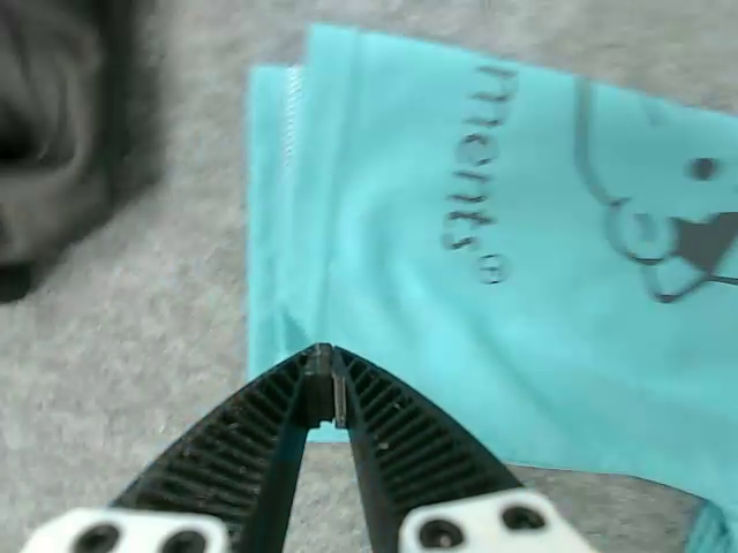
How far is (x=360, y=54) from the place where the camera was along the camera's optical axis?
18.7cm

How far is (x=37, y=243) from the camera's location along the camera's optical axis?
17.3 centimetres

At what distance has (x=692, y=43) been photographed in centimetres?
18.8

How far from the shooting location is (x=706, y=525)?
0.226 metres

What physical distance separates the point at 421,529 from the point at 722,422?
20.3 centimetres

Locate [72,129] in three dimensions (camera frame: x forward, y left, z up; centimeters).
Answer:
(16.5, 8.9, 4.5)

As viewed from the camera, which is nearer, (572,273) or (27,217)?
(27,217)

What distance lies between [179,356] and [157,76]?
0.345ft

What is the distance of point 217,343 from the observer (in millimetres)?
207

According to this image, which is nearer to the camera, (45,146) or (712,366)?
(45,146)

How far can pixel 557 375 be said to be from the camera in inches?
8.27

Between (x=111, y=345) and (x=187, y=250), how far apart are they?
4.9cm

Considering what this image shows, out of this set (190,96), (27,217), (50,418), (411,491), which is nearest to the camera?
(411,491)

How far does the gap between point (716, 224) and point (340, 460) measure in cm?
17.3

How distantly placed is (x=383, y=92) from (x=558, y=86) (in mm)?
63

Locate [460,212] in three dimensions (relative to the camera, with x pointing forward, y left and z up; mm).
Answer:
(197, -39, 22)

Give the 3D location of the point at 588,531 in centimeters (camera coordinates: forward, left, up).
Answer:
(22.6, -9.9, -11.2)

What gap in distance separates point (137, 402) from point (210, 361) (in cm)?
3.5

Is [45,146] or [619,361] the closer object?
[45,146]

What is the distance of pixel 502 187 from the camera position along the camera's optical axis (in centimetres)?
19.6

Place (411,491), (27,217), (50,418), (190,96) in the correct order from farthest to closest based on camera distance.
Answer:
(50,418) > (190,96) > (27,217) > (411,491)

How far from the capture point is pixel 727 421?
0.215m

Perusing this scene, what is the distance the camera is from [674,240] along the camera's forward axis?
0.658ft
